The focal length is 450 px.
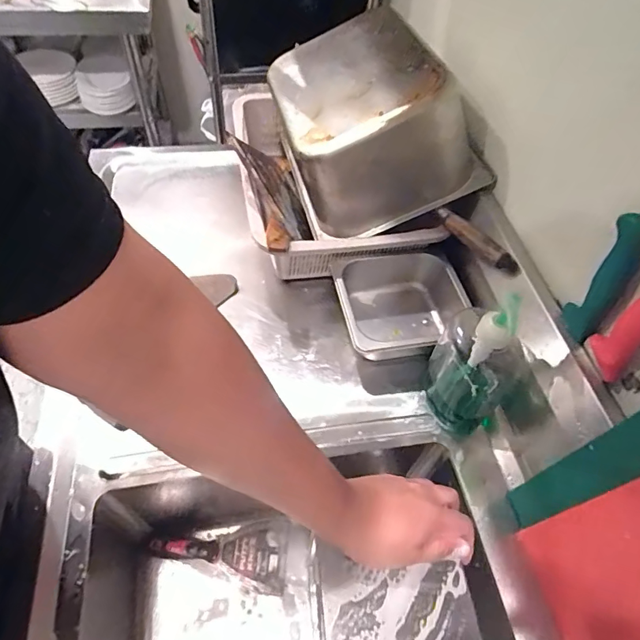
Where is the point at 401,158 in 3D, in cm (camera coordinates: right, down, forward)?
(10.5, -20.8, 58.3)

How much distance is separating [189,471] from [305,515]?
18.2cm

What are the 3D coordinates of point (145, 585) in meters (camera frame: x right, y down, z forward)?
(-0.241, 0.367, 0.628)

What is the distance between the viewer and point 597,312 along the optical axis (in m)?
0.463

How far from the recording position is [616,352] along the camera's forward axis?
1.431 ft

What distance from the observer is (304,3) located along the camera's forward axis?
39.78 inches

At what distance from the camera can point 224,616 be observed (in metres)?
0.625

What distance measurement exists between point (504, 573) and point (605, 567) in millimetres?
119

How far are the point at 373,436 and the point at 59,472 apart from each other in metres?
0.362

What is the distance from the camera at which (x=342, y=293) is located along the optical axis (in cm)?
60.2

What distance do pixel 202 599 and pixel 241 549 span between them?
0.079 metres

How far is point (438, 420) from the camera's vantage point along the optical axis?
0.568 meters

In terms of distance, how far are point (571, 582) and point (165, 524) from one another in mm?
519

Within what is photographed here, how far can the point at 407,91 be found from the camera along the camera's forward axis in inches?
21.46

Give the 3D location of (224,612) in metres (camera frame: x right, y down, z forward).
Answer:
(-0.132, 0.404, 0.627)

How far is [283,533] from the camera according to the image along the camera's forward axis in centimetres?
67.9

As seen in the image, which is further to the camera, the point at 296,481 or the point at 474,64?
the point at 474,64

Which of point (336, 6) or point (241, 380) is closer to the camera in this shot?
point (241, 380)

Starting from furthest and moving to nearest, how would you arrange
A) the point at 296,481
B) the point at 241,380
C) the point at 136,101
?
the point at 136,101 > the point at 296,481 > the point at 241,380

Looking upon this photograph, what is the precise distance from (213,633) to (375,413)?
0.376 meters

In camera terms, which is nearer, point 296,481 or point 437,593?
point 296,481

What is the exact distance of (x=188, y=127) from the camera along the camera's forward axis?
1.932 meters

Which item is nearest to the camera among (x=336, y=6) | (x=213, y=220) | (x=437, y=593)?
(x=437, y=593)
